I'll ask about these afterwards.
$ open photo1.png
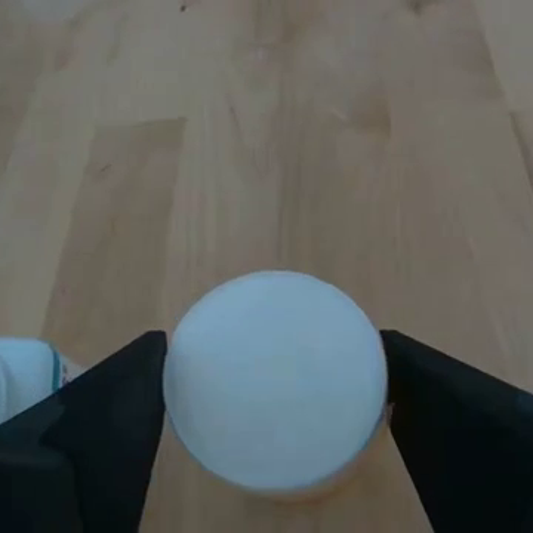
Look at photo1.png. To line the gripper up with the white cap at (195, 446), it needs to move 16 mm left.
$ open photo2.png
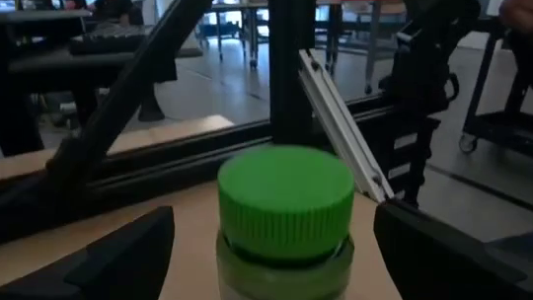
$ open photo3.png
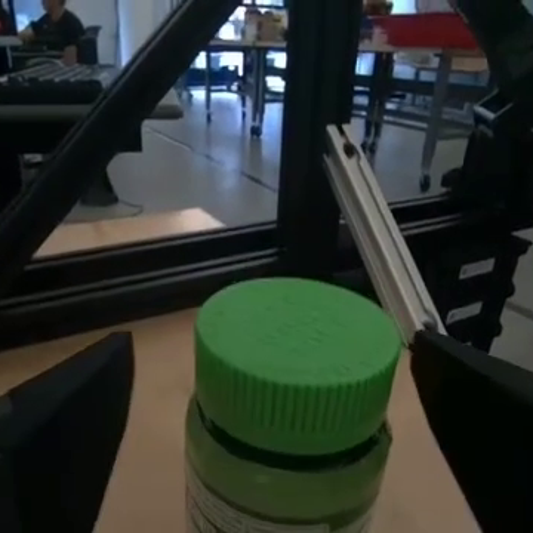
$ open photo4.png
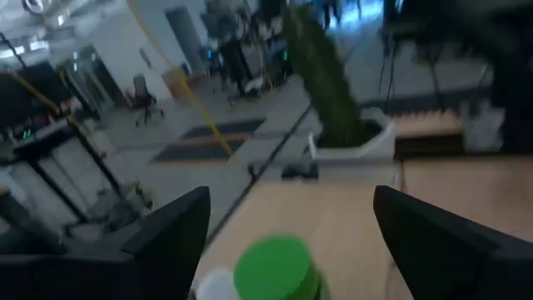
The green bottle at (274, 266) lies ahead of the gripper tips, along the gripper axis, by 14 mm.
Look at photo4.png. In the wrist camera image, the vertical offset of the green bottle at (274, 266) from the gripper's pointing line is 48 mm down.
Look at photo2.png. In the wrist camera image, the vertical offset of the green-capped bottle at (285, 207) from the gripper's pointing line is 17 mm up.
